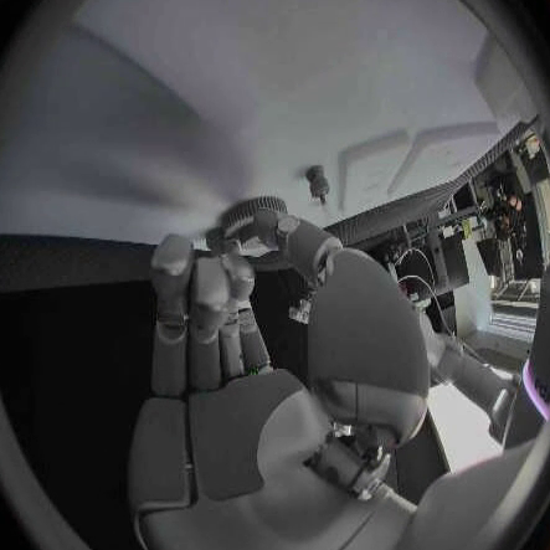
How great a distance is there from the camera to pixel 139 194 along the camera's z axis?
7.1cm

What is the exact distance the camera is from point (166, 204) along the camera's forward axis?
90 mm

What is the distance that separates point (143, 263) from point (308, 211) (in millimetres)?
200

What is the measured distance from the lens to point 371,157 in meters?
0.093

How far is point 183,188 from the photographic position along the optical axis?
3.33 inches

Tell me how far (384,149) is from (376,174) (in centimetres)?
3.1

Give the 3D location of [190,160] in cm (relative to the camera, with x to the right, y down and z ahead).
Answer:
(-4.2, -4.6, 7.0)

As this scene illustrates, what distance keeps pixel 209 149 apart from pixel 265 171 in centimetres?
4.1

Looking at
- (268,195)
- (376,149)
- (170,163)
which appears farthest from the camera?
(268,195)

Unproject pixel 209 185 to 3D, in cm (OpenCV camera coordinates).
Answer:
(-4.0, -4.4, 9.3)

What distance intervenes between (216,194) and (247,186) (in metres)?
0.022

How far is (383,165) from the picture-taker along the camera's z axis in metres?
0.105

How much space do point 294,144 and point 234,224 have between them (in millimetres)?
66

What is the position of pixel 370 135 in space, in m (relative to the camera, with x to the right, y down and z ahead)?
(0.061, -0.071, 0.083)

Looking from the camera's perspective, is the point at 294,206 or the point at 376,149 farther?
the point at 294,206

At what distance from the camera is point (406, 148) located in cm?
8.7

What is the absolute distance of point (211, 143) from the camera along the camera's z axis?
6.6 cm

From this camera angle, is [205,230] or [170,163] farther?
[205,230]

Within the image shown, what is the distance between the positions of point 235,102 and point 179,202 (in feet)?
0.219

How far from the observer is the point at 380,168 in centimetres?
10.9

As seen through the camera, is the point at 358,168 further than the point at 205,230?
No

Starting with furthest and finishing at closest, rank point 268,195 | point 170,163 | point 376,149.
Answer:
point 268,195
point 376,149
point 170,163

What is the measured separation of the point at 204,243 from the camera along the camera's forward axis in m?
0.171
